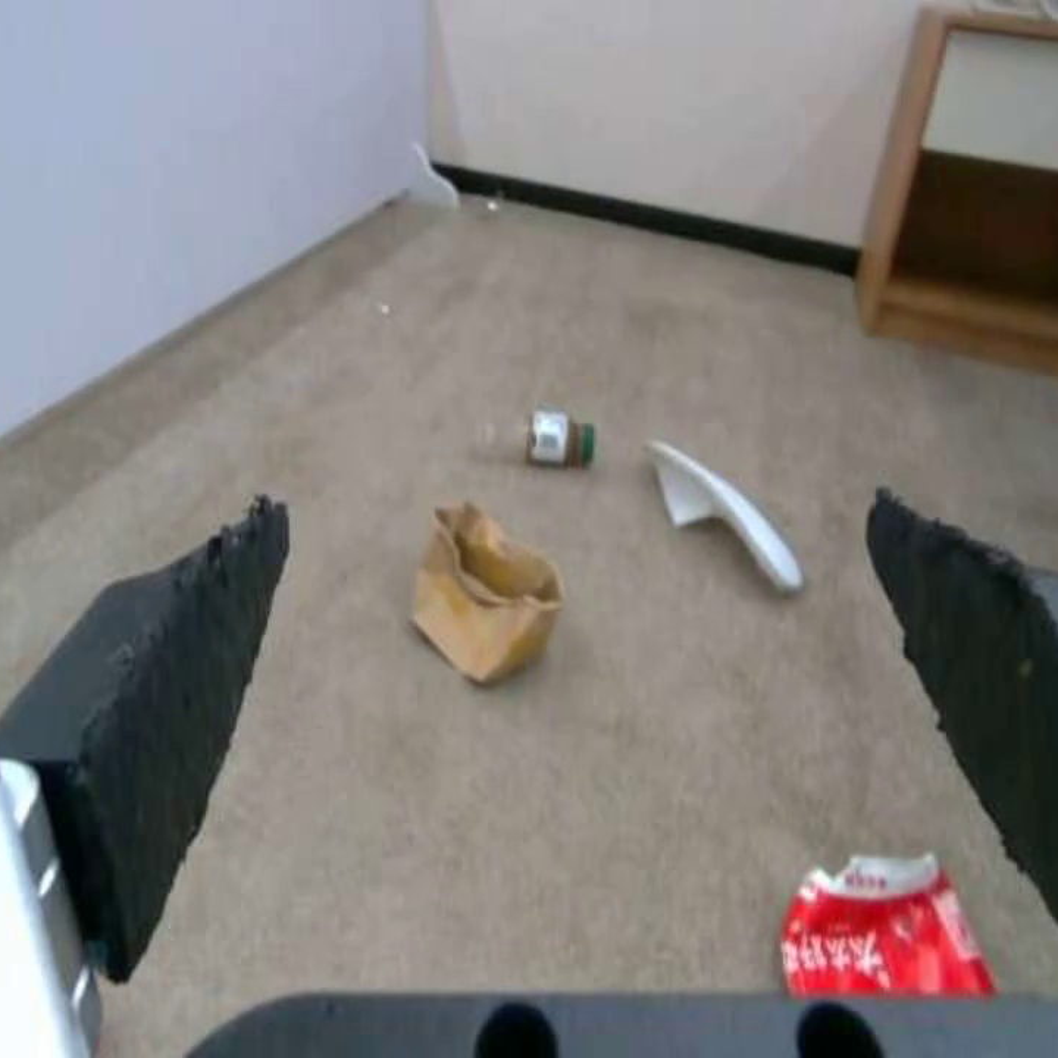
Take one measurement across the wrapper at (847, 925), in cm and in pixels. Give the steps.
Real size ≈ 14.2 cm
Edges: (782, 925), (967, 925)
Size in pixels = 967 − 782 = 185 px
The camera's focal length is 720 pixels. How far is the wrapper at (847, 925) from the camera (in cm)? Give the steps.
Depth = focal length × real size ÷ size in pixels = 720 × 14.2 ÷ 185 = 55.3 cm
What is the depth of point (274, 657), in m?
0.71
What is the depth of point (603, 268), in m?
1.59
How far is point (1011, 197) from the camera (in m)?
1.50
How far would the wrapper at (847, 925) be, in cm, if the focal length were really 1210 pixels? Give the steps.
Depth = focal length × real size ÷ size in pixels = 1210 × 14.2 ÷ 185 = 92.9 cm
